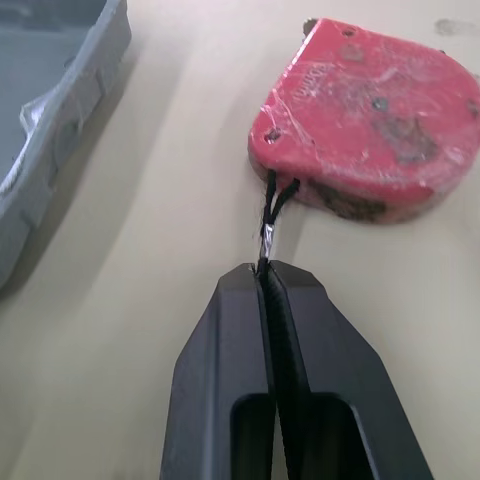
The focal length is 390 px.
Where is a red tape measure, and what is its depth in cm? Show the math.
Position in the image: (370, 114)
Endpoints: (278, 79), (467, 170)
Apparent size = √((467 - 278)² + (170 - 79)²) = 210 px
Real size ≈ 5.8 cm
Depth = focal length × real size / apparent size = 390 × 5.8 / 210 = 10.8 cm
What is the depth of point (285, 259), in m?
0.10
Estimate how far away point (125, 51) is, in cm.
13.3
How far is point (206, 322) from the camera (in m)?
0.07
